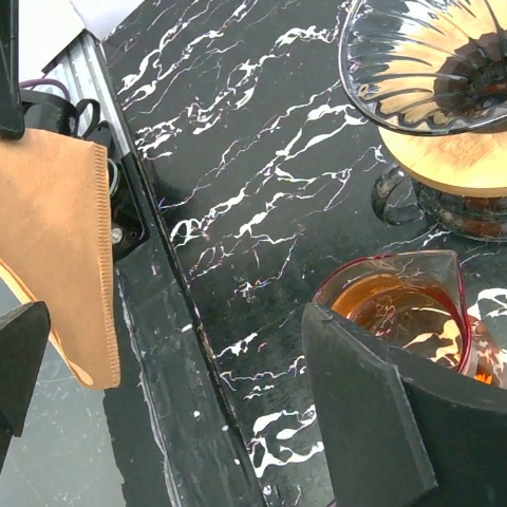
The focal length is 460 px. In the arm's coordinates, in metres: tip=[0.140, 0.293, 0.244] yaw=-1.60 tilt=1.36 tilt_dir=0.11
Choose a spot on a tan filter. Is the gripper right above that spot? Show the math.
Tan filter: pixel (21, 189)
Spot straight below the gripper: (359, 397)
Gap right in the image ≈ -0.046 m
Gap up in the image ≈ 0.049 m
Image right, in the arm's axes = (cos(yaw), sin(yaw)) = (cos(-1.60), sin(-1.60)) = (-0.029, -1.000)
Image up, in the arm's axes = (-sin(yaw), cos(yaw)) = (1.000, -0.029)
Move = gap right × image right + gap up × image up = -0.046 × (-0.029, -1.000) + 0.049 × (1.000, -0.029) = (0.050, 0.045) m
Target = tip + move = (0.140, 0.293) + (0.050, 0.045) = (0.190, 0.338) m
Distance to move = √(0.050² + 0.045²) = 0.067 m
Lined up (within 0.02 m)? 0.067 ≥ 0.02, so no
